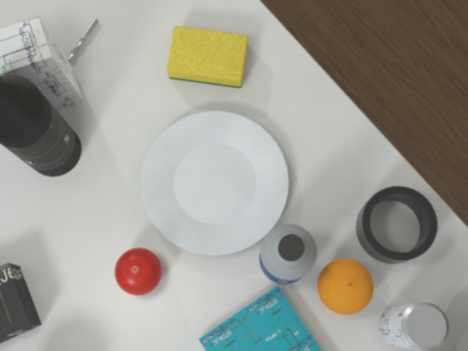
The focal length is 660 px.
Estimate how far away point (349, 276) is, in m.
0.814
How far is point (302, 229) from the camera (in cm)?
79.4
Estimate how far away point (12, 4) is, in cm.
97.2
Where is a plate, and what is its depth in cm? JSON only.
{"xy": [214, 183], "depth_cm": 90.4}
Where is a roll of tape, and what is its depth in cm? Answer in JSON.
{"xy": [415, 206], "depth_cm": 87.5}
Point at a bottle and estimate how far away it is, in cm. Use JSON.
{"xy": [287, 254], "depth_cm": 74.9}
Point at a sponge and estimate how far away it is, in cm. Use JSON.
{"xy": [208, 56], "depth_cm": 91.6}
